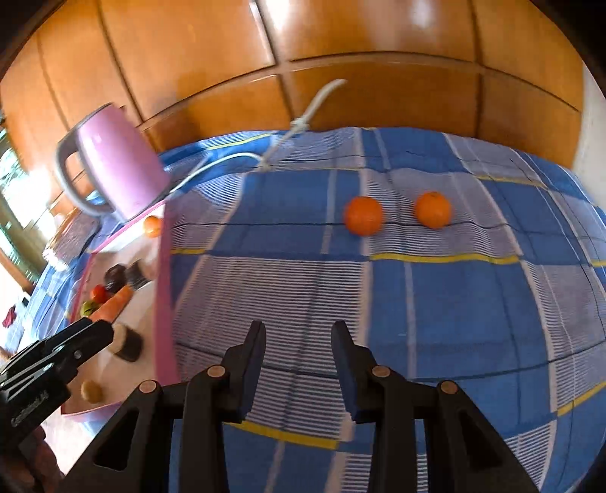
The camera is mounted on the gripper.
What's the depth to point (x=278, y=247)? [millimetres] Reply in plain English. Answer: That's 234 mm.
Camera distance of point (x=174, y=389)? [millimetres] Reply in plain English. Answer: Roughly 67 mm from the viewpoint.
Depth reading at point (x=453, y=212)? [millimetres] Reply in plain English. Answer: Around 212 mm.
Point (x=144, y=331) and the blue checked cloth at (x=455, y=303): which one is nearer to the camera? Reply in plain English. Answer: It looks like the blue checked cloth at (x=455, y=303) is nearer.
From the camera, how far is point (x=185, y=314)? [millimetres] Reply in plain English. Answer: Approximately 200 mm.
